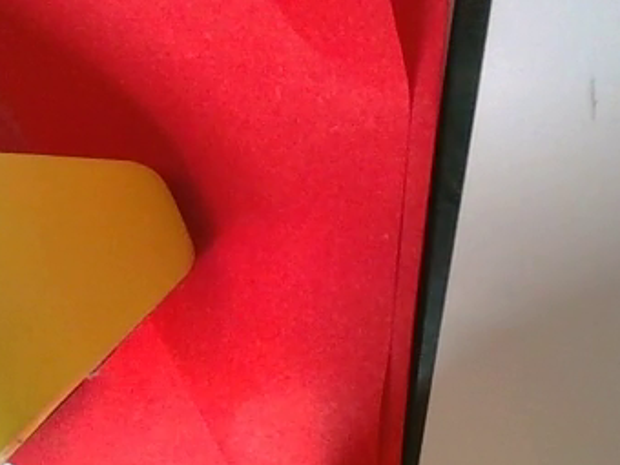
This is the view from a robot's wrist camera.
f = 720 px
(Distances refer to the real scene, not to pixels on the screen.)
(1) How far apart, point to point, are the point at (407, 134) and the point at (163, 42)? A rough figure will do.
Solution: 36 mm
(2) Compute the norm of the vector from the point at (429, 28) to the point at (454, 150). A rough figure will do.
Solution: 13 mm
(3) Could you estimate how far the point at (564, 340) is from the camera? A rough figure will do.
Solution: 73 mm
